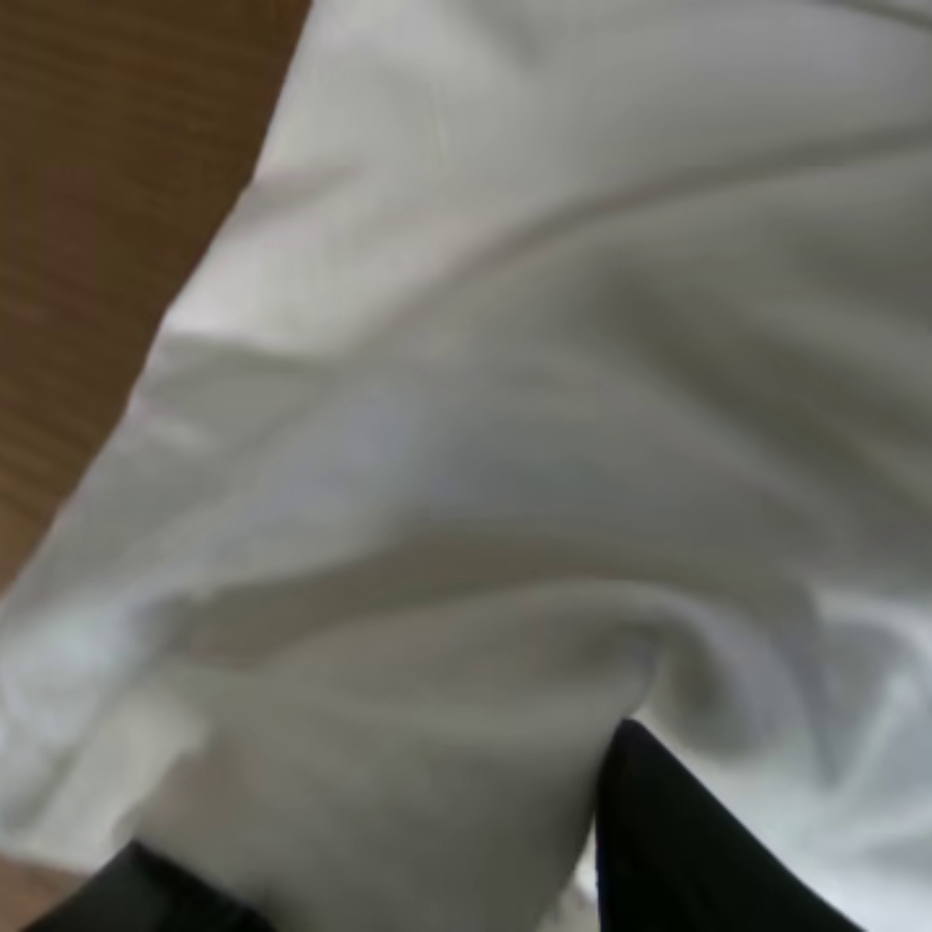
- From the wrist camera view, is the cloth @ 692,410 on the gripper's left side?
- no
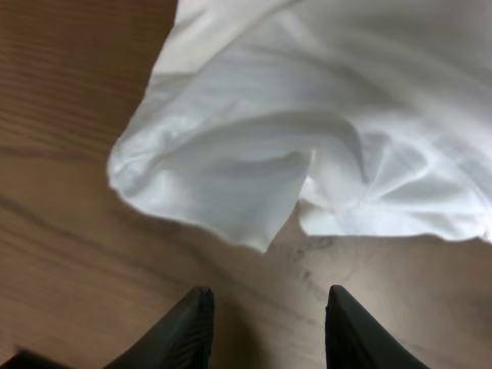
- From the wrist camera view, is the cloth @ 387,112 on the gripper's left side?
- no
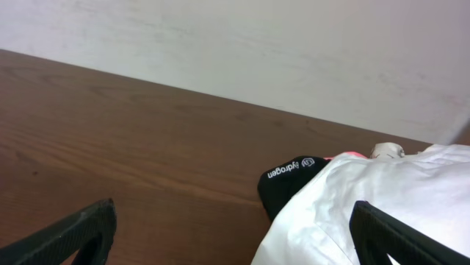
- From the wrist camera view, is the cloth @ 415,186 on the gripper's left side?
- no
